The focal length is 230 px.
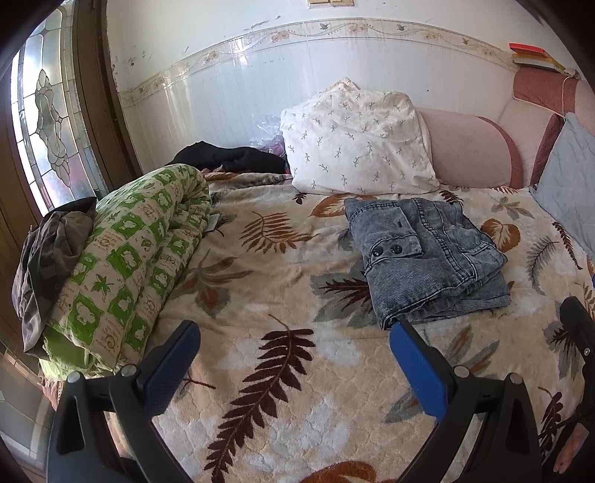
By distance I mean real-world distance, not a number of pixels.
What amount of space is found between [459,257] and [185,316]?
1.223 feet

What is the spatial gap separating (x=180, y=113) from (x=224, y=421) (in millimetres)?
1132

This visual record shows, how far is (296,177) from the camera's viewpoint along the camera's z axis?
54.7 cm

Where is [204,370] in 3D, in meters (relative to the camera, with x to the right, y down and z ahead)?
(-0.102, 0.132, 0.223)

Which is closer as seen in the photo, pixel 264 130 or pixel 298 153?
pixel 298 153

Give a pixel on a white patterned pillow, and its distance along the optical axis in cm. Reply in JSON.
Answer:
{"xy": [357, 145], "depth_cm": 47.4}

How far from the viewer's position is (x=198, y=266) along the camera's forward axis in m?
0.377

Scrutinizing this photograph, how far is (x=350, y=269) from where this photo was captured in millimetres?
338

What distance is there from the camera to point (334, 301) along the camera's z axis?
0.294 m

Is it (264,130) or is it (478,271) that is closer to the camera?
(478,271)

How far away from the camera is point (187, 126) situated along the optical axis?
0.854 m

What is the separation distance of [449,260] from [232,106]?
0.948 metres

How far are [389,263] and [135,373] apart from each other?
0.251 meters

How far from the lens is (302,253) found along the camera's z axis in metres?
0.380

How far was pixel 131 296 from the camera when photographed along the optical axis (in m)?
0.223

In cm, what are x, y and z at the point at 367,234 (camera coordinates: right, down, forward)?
(9.7, -2.7, 28.9)

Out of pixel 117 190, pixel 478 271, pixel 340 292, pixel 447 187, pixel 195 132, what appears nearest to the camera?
pixel 478 271

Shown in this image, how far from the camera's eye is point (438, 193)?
1.591 feet

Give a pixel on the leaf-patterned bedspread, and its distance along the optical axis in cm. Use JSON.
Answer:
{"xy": [260, 290], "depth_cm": 32.6}
